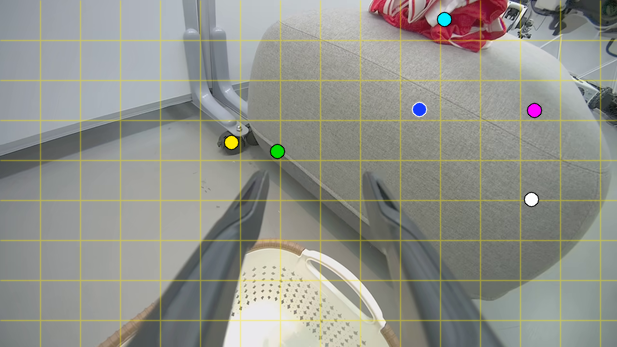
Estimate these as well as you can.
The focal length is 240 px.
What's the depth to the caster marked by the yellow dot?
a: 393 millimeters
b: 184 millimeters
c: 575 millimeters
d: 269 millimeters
c: 575 millimeters
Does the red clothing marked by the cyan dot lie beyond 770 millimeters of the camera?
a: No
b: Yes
a: No
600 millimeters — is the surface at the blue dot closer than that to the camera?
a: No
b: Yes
b: Yes
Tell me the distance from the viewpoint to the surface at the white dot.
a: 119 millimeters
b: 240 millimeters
b: 240 millimeters
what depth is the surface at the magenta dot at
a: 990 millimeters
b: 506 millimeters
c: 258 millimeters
c: 258 millimeters
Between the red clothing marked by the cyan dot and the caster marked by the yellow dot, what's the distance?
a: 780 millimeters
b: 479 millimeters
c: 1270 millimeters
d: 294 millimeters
b: 479 millimeters
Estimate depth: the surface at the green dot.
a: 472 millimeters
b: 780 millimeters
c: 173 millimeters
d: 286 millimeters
a: 472 millimeters
